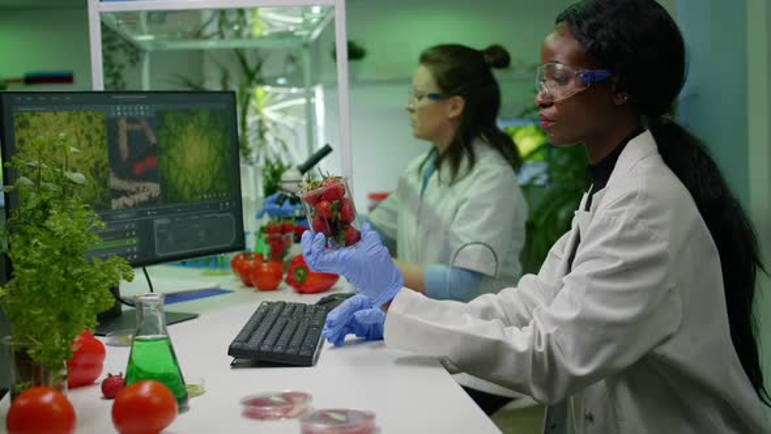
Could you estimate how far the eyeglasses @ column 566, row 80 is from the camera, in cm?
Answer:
Around 204.6 cm.
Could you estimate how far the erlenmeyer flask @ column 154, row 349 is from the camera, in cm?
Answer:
Around 169.2 cm.
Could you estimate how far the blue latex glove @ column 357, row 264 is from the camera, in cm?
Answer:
Around 205.2 cm.
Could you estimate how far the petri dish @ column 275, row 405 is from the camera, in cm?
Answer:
Around 169.5 cm.
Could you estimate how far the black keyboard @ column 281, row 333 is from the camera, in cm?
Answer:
Around 204.6 cm.
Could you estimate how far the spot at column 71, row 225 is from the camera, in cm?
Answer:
Around 163.7 cm.
